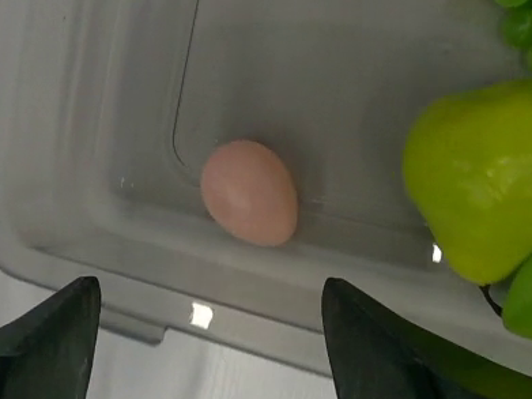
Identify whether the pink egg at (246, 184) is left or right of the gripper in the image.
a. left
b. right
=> b
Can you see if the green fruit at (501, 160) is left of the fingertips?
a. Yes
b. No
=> b
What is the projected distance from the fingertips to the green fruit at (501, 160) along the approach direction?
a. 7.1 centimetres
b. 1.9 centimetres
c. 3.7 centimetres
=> a
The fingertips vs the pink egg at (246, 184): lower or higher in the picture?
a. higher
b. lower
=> b
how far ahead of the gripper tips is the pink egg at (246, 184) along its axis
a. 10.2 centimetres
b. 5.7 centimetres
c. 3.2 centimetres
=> a
